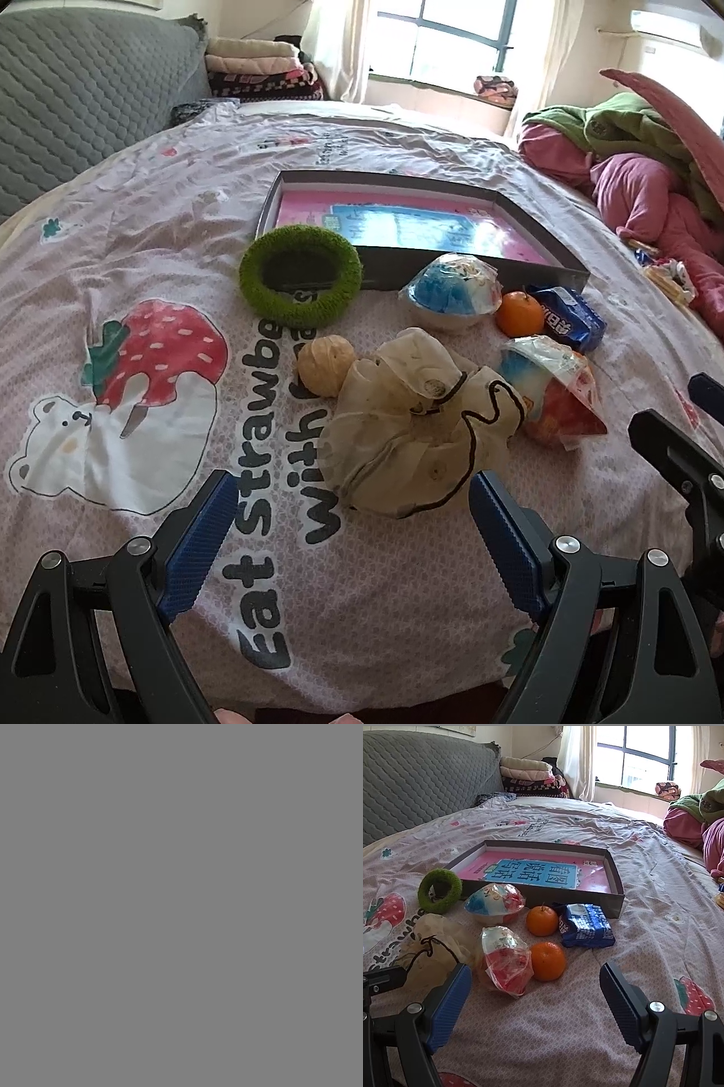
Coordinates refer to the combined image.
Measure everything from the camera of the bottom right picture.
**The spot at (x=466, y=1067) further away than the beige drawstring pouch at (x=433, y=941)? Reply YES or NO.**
NO

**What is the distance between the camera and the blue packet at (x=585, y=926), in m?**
About 0.216 m from the camera.

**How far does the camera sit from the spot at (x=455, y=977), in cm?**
It's 9.5 cm away.

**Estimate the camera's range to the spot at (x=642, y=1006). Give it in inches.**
Looks like 2.8 in.

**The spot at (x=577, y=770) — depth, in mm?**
Somewhere near 2224 mm.

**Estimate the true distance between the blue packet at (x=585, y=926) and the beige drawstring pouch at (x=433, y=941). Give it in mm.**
Looks like 154 mm.

